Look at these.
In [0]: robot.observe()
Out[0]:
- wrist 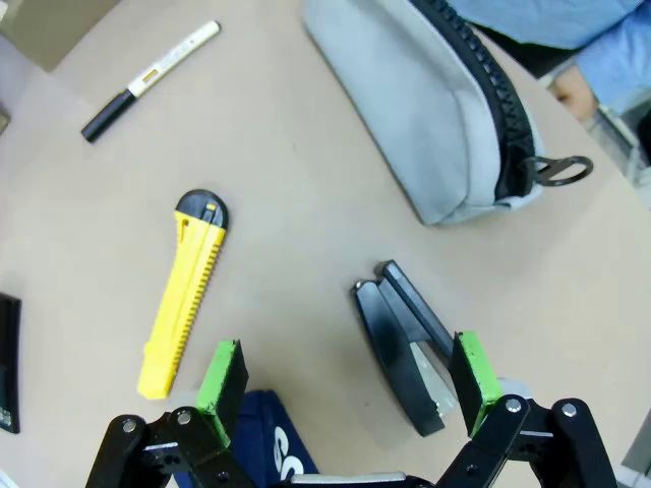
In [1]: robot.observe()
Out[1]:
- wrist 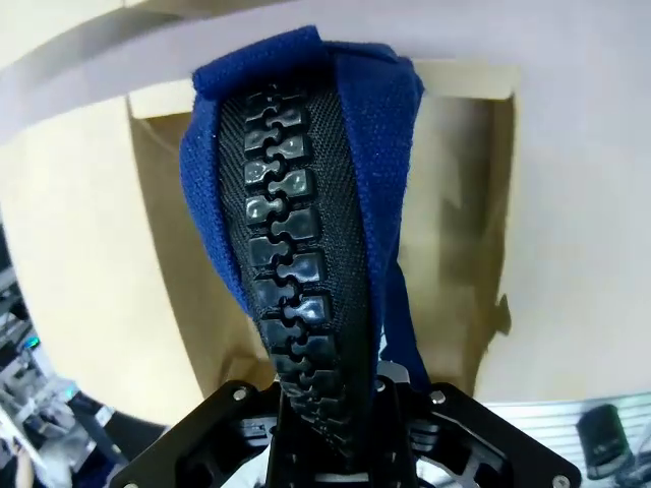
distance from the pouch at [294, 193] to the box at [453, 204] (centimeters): 19.0
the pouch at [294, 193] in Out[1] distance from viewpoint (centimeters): 6.4
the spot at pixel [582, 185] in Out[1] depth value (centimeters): 20.2
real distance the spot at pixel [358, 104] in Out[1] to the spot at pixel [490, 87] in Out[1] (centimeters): 9.0
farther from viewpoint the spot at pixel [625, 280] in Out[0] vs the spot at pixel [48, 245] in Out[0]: spot at pixel [625, 280] in Out[0]
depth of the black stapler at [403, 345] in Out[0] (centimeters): 23.3
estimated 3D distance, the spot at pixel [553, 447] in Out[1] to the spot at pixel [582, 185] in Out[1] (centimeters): 52.9
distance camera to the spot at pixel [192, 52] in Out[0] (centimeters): 25.4
